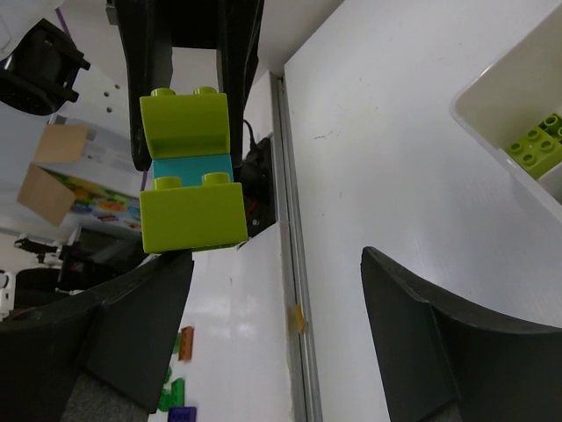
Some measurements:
Find the distance between the teal-blue brick @ column 190, row 169 and the camera. Give it in cm. Use a full sentence.
The z-distance from the camera to the teal-blue brick @ column 190, row 169 is 13.5 centimetres.

Find the distance between the lime green brick @ column 184, row 125 and the camera. Give it in cm. Use a full sentence.
The z-distance from the camera to the lime green brick @ column 184, row 125 is 12.9 centimetres.

Using depth, how far is the teal-blue brick @ column 190, row 169 from the lime green brick @ column 184, row 125 (cm)? Use a full sentence.
As the crow flies, the teal-blue brick @ column 190, row 169 to the lime green brick @ column 184, row 125 is 1.7 centimetres.

How wide must the gripper open to fit around the lime green brick @ column 184, row 125 (cm)? Use a full sentence.
The real width of the lime green brick @ column 184, row 125 is roughly 3.1 centimetres.

